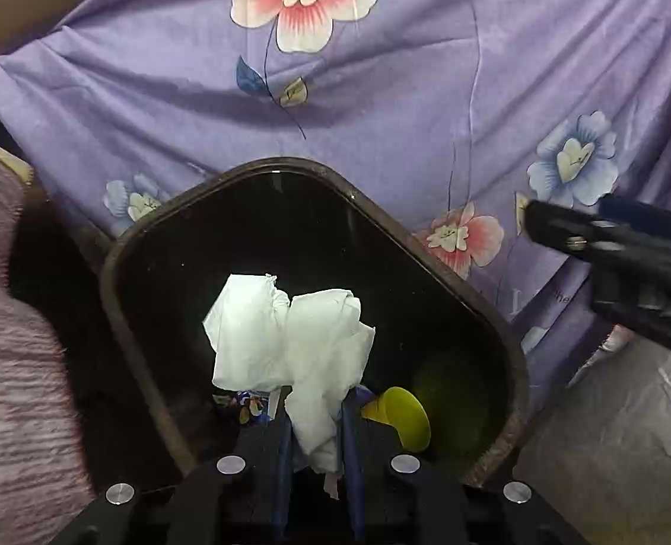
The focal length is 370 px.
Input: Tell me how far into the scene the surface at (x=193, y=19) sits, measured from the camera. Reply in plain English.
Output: Estimated at 316 millimetres.
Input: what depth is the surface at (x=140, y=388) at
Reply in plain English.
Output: Estimated at 185 millimetres.
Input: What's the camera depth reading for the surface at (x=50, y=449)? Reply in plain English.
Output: 87 millimetres from the camera.
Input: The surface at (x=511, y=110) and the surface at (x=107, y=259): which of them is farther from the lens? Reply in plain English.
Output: The more distant is the surface at (x=511, y=110).
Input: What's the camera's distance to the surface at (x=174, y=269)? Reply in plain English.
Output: I'd say 309 millimetres.
